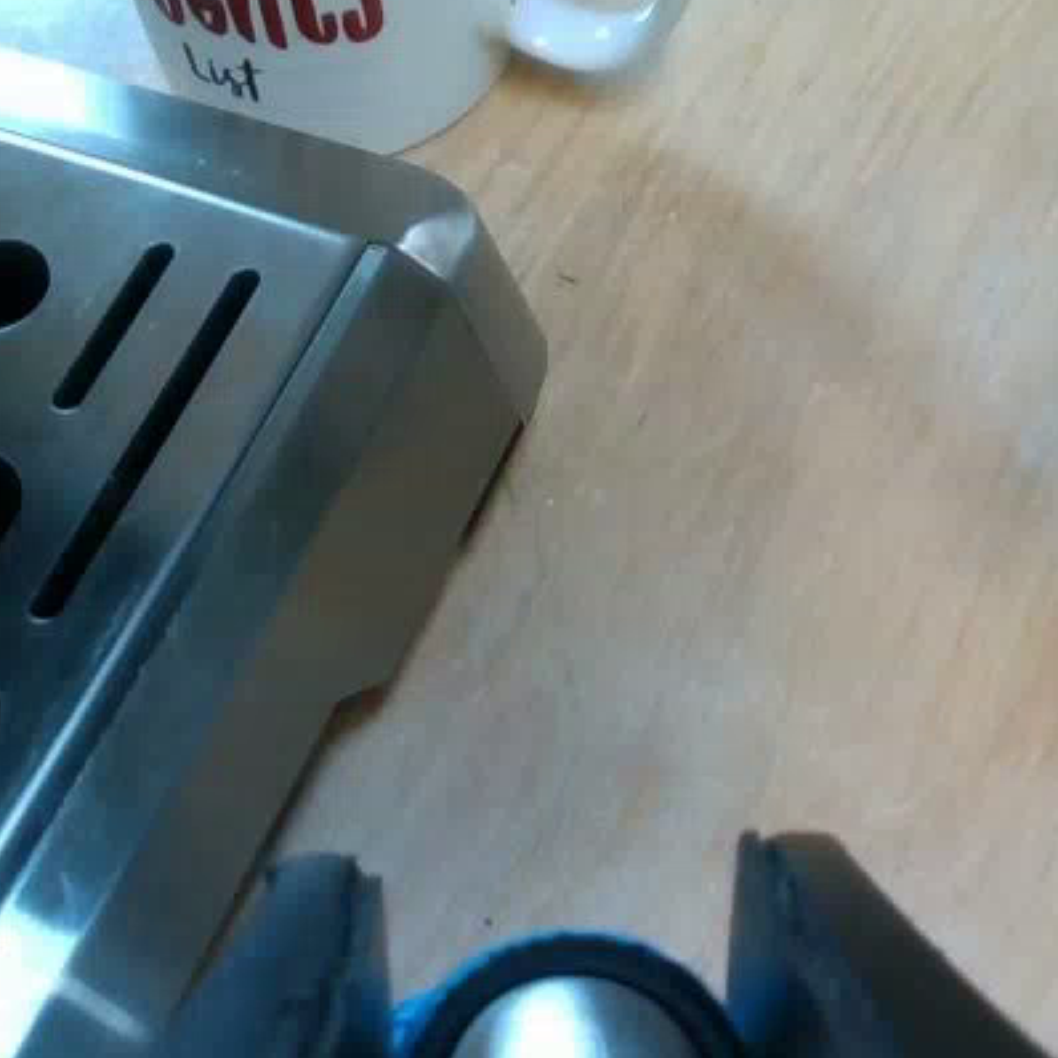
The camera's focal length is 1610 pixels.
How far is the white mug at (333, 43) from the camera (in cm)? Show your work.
Real span ≈ 10.2 cm
Opposite edges: (152, 43), (657, 43)
Span in pixels = 657 − 152 = 505 px
Depth = focal length × real span / span in pixels = 1610 × 10.2 / 505 = 32.5 cm
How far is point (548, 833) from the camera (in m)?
0.270
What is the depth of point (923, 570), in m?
0.286
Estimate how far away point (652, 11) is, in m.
0.318
